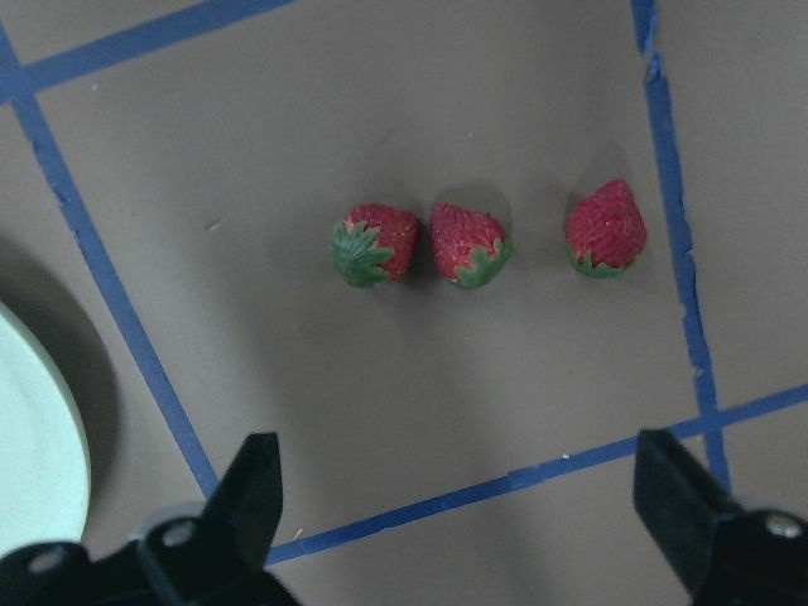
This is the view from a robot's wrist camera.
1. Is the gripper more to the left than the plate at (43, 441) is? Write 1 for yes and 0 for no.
0
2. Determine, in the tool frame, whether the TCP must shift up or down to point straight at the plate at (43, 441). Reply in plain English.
In the end effector's frame, pointing straight at the plate at (43, 441) requires the gripper to move down.
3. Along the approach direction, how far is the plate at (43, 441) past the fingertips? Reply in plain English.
In the pointing direction, the distance still to close between the jaws and the plate at (43, 441) is 3.2 inches.
